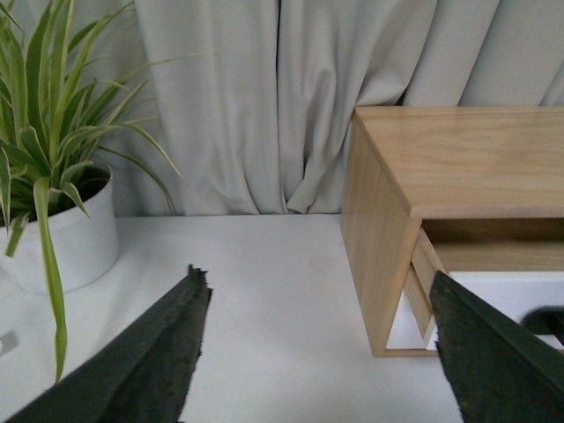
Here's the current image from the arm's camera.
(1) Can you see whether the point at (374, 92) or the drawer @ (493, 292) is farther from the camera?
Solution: the point at (374, 92)
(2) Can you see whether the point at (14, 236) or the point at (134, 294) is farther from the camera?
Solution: the point at (134, 294)
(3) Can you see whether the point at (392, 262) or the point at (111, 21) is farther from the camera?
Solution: the point at (111, 21)
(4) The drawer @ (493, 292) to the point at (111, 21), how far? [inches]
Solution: 20.2 inches
